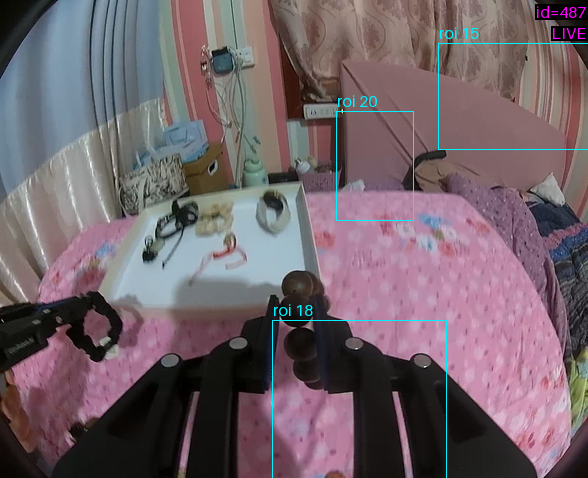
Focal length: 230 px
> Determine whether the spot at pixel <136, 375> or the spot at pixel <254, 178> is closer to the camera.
The spot at pixel <136, 375> is nearer.
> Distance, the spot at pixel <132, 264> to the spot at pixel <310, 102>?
~0.863m
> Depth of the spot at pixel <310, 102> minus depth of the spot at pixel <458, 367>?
by 0.649m
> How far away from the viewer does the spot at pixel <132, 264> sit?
Looks like 0.318m.
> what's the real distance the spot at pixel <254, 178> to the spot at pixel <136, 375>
roughly 0.884m
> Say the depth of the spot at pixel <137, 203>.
0.619m.
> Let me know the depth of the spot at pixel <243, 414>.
The camera is 0.164m from the spot at pixel <243, 414>.
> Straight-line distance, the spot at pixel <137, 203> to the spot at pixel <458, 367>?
I'd say 0.870m.
